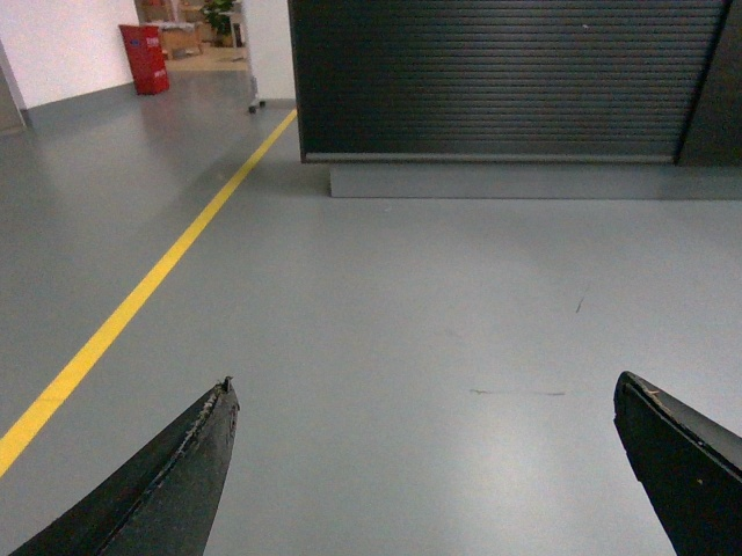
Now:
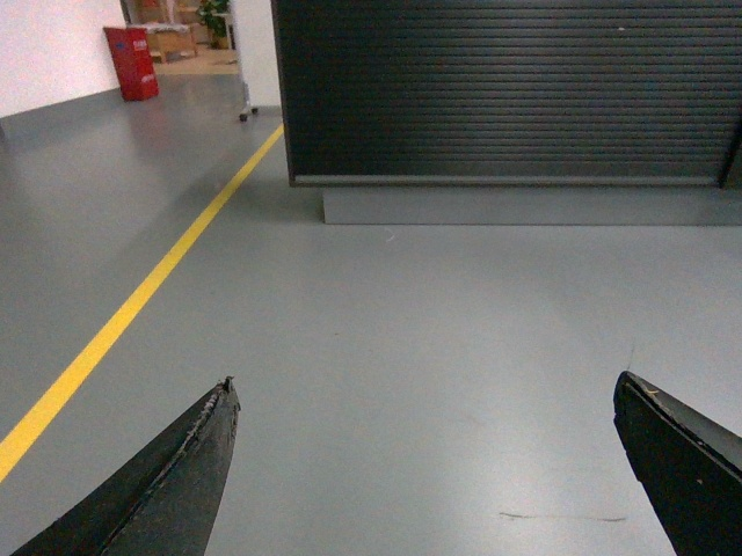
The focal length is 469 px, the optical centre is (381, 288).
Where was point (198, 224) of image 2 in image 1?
[214, 205]
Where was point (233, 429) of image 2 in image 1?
on the gripper
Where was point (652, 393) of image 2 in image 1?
on the gripper
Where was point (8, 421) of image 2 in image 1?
[67, 358]
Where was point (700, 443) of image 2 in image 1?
on the gripper
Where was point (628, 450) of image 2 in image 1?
on the gripper
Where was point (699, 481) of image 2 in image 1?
on the gripper
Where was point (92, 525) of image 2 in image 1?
on the gripper
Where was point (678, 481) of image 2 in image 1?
on the gripper
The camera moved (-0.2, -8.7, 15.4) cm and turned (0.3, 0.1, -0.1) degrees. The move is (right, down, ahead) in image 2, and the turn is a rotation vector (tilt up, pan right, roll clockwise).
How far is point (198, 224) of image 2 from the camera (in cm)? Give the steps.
Match in image 1: (214, 205)
Lens distortion: small
Without the rotation = (214, 205) rotated by (-0.3, -0.1, 0.1) degrees = (213, 207)
Parallax in y = 207 − 224 = -17 px
Pixels from centre = 207 − 288 = -81 px
Depth = (focal length × move down − pixels from centre × move ahead) / parallax = (469 × (-8.7) − (-81) × 15.4) / (-17) = (-4080.3 − (-1247.4)) / (-17) = -2832.9 / (-17) = 166.6 cm
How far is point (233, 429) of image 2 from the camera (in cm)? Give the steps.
Match in image 1: it moves with the camera, so can't triangulate
Depth by eye ≈ 10.1 cm
